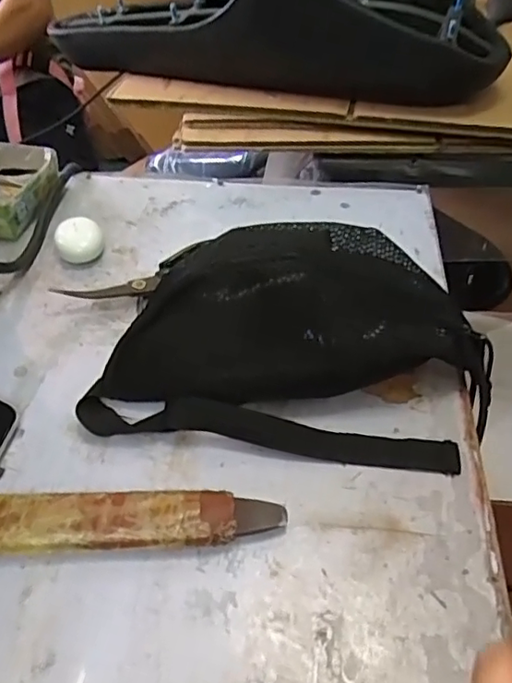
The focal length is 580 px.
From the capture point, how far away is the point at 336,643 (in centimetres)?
32.1

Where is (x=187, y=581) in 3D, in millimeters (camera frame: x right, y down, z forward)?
(-41, 142, 343)

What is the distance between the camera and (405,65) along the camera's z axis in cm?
63.6

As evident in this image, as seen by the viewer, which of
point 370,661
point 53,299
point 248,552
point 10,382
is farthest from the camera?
point 53,299

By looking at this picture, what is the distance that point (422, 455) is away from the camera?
0.401 m

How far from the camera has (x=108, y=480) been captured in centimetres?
39.4

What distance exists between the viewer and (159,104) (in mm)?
701

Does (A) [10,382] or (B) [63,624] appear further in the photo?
(A) [10,382]

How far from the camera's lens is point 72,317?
50.5 cm

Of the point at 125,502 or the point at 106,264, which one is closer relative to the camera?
the point at 125,502

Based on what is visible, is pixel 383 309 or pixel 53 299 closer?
pixel 383 309

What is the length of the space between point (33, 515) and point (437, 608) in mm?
244

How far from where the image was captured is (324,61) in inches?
25.74

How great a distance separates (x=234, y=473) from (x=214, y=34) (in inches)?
20.15

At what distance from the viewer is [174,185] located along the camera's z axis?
647mm

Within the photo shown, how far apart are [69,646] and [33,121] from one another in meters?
1.309

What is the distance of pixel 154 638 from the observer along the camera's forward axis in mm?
320

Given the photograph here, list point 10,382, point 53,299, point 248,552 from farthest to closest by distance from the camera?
point 53,299 > point 10,382 > point 248,552

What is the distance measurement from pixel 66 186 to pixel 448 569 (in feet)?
1.793

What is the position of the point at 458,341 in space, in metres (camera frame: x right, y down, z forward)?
(0.144, 0.000, 0.424)

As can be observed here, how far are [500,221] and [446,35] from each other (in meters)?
0.496

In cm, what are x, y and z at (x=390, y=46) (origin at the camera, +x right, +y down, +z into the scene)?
(13.9, -30.8, 61.4)

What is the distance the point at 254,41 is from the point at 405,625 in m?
0.596
